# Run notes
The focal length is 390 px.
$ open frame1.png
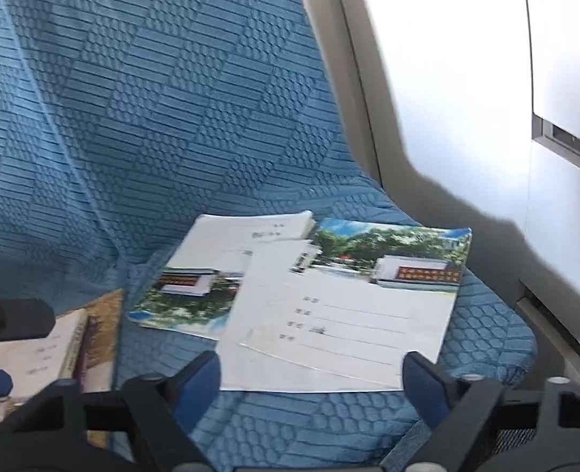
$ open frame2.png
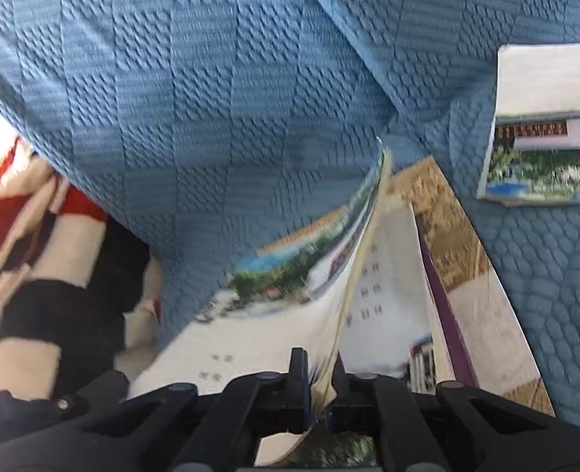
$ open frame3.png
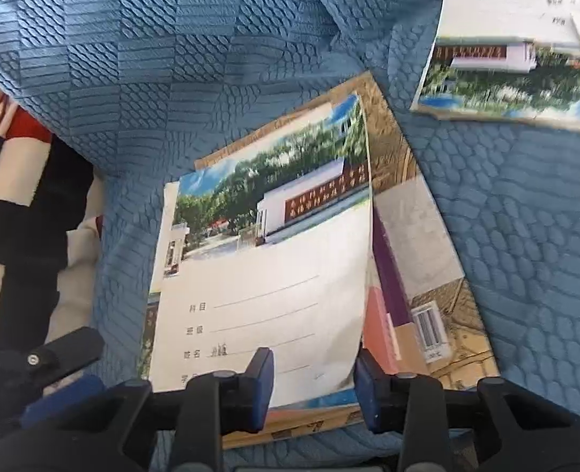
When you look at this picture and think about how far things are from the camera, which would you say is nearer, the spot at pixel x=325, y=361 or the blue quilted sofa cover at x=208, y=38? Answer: the spot at pixel x=325, y=361
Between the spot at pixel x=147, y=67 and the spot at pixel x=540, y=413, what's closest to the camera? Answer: the spot at pixel x=540, y=413
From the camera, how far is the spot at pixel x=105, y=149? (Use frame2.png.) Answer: approximately 42.0 cm
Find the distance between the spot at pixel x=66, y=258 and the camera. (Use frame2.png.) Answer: approximately 44.0 cm
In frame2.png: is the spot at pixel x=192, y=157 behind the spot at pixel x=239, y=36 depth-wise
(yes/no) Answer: yes
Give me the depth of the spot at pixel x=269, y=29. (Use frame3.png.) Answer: approximately 37.8 cm
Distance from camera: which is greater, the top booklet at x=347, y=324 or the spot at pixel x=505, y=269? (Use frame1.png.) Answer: the spot at pixel x=505, y=269
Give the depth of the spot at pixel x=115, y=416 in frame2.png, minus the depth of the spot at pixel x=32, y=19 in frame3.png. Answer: -24.4 cm
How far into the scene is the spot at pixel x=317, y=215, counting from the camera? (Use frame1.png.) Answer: approximately 49.4 cm
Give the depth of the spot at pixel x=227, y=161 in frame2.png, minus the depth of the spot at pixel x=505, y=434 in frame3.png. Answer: 38.6 cm
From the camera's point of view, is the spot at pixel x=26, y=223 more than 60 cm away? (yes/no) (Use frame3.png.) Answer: no
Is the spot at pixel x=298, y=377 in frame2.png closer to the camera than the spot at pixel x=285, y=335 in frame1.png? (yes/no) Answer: yes
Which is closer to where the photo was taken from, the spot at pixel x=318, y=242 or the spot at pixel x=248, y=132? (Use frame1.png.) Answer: the spot at pixel x=318, y=242
